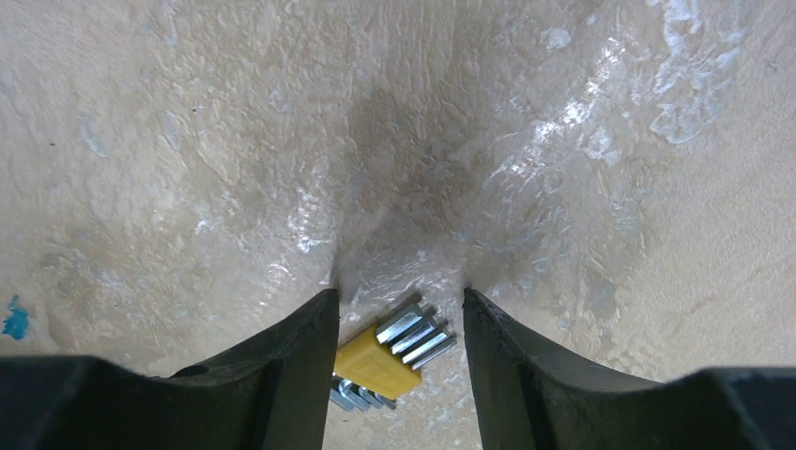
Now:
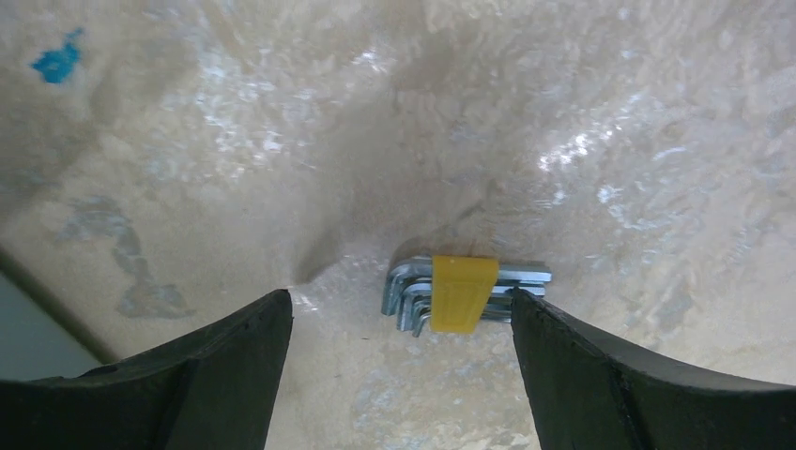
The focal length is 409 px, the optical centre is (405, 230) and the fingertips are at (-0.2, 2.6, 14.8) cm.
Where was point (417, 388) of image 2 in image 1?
[415, 443]
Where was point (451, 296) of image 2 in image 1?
[365, 375]
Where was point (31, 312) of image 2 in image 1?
out of view
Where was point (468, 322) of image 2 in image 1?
[407, 379]
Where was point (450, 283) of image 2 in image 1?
[353, 369]
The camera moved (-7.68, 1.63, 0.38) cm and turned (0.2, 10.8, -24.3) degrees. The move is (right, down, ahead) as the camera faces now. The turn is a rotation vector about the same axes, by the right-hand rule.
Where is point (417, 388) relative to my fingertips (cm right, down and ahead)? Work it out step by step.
Same point in image 1: (415, 443)
Lens distortion: small
With the camera's turn undone = (415, 443) rotated by (-0.2, -10.8, 24.3) degrees = (247, 420)
Disparity in x = 247 - 417 = -170 px
Pixels from centre = 247 - 405 = -158 px
Depth = (focal length * move right - pixels from centre * move ahead) / disparity = (409 * (-7.68) - (-158) * 0.38) / (-170) = (-3141.12 - (-60.04)) / (-170) = -3081.08 / (-170) = 18.1 cm
Right of the camera = (x - centre x) * depth / focal length = (417 - 405) * 18.1 / 409 = 0.5 cm
Down from the camera = (y - centre y) * depth / focal length = (388 - 230) * 18.1 / 409 = 7.0 cm
From the fingertips = (right, down, depth) - fingertips = (0.5, 7.0, 18.1) - (-0.2, 2.6, 14.8) = (0.7, 4.4, 3.3) cm
Would the fingertips close on that exact spot? no
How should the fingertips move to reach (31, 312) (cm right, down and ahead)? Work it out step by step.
Same point in image 1: out of view, so can't triangulate
Estimated depth ≈ 15.8 cm
Right of the camera ≈ -14.7 cm
Down from the camera ≈ 3.2 cm
From the fingertips = (right, down, depth) - fingertips = (-14.7, 3.2, 15.8) - (-0.2, 2.6, 14.8) = (-14.5, 0.6, 1.0) cm
Would the fingertips close on that exact spot? no
